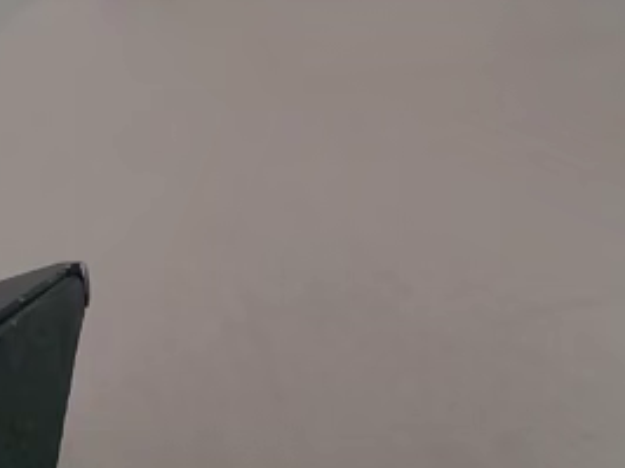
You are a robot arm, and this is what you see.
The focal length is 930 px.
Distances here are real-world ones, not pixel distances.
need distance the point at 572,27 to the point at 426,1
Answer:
roughly 1.9 in
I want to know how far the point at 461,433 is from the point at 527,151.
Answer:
roughly 3.4 in
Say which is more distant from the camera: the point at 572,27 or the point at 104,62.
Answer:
the point at 104,62
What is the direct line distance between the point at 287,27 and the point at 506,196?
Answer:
roughly 4.2 in
